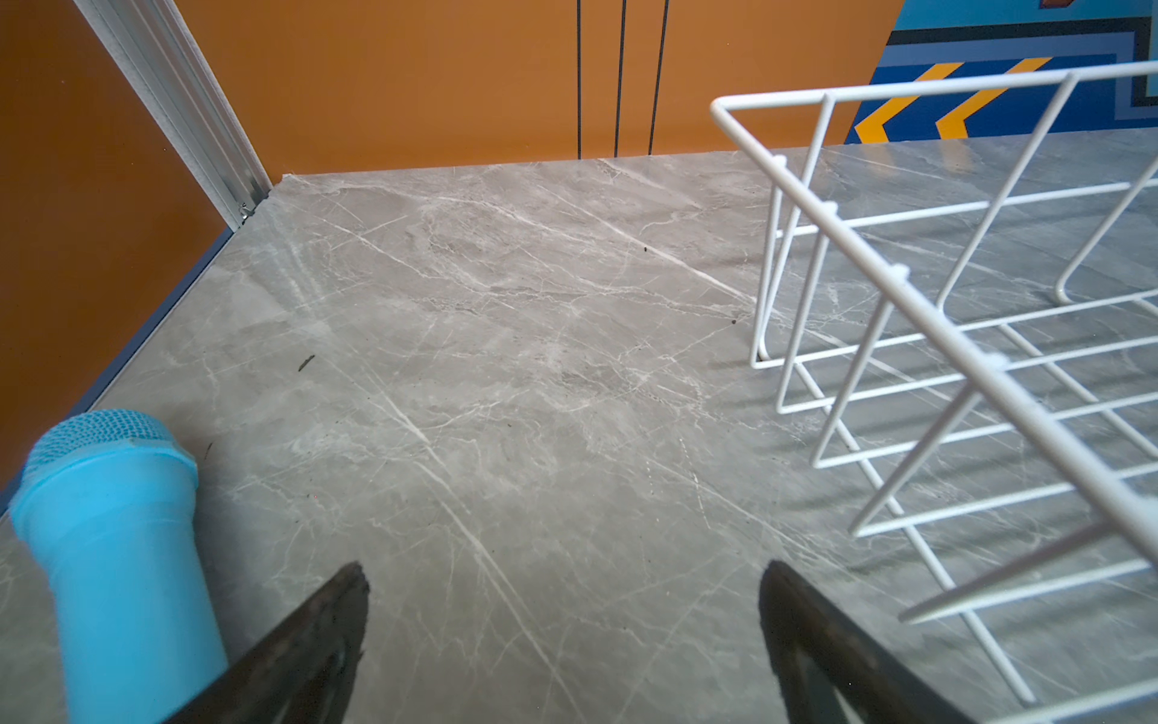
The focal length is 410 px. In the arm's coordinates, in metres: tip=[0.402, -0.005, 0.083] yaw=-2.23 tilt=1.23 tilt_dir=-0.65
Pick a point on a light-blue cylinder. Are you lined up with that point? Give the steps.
Light-blue cylinder: at (119, 551)
Spot straight below the gripper: (565, 652)
Gap right in the picture ≈ -0.148 m
Gap up in the picture ≈ 0.022 m
Picture right, in the arm's axes = (cos(yaw), sin(yaw)) = (cos(-2.23), sin(-2.23)) = (-0.612, -0.790)
Picture up, in the arm's axes = (-sin(yaw), cos(yaw)) = (0.790, -0.612)
Move = gap right · picture right + gap up · picture up = -0.148 · (-0.612, -0.790) + 0.022 · (0.790, -0.612) = (0.108, 0.103) m
Goal = tip + move = (0.402, -0.005) + (0.108, 0.103) = (0.510, 0.098) m
Length of the move = √(0.108² + 0.103²) = 0.149 m
Lined up (within 0.02 m)? 0.149 ≥ 0.02, so no
